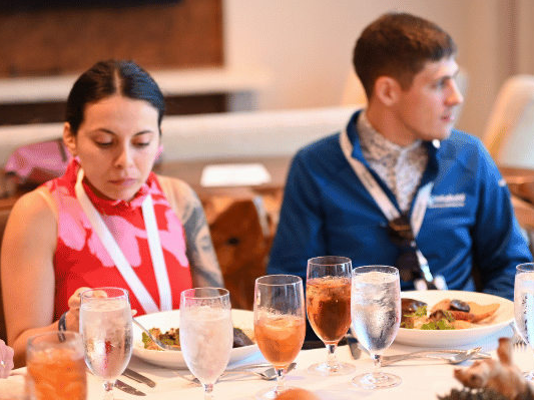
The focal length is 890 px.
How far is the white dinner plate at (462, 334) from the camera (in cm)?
156.8
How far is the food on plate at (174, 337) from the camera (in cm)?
158.4
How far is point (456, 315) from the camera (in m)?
1.69
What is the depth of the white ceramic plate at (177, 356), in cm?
162.6
